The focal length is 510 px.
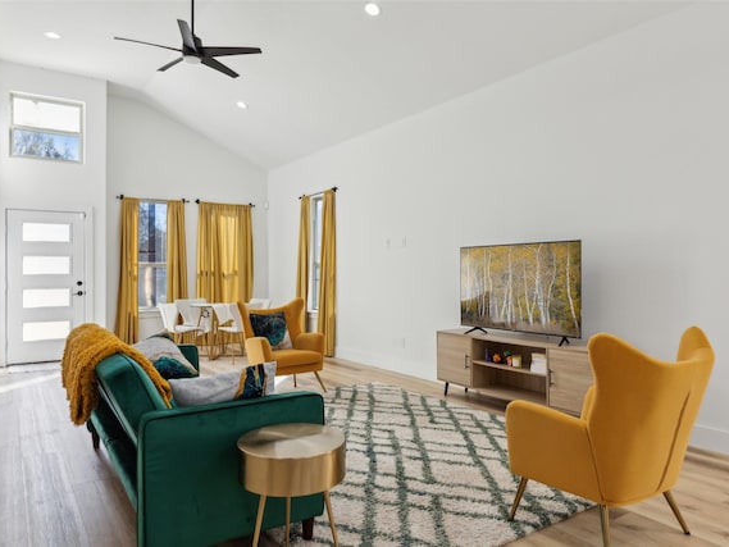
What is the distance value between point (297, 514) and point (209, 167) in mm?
7509

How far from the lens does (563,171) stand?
4.48 meters

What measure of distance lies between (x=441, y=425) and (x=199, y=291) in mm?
5678

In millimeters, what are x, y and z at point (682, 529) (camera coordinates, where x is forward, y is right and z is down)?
(2404, 1480, 1195)

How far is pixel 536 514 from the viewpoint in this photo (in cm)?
251

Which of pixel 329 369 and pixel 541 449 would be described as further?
pixel 329 369

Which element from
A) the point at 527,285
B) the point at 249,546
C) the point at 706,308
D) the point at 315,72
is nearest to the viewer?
the point at 249,546

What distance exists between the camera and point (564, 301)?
4103 millimetres

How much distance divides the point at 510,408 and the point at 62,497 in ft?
7.87

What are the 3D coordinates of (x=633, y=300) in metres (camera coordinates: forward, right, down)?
(3.96, 2.07, 0.21)

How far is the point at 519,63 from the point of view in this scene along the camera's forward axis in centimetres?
469

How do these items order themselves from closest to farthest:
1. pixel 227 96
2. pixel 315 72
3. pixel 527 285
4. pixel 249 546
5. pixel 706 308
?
pixel 249 546 → pixel 706 308 → pixel 527 285 → pixel 315 72 → pixel 227 96

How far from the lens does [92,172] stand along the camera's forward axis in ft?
23.4

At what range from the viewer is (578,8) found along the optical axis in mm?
3889

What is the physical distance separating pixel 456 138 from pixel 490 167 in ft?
1.91

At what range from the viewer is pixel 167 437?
1881mm

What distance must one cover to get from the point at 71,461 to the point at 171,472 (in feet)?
6.02

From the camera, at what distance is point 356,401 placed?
15.5 feet

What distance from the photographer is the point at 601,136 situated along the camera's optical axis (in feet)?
13.7

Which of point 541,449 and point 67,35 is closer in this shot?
point 541,449

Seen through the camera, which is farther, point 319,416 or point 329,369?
point 329,369

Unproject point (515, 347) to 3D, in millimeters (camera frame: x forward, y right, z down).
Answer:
(4762, 1406, 693)

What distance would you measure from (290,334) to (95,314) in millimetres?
3558
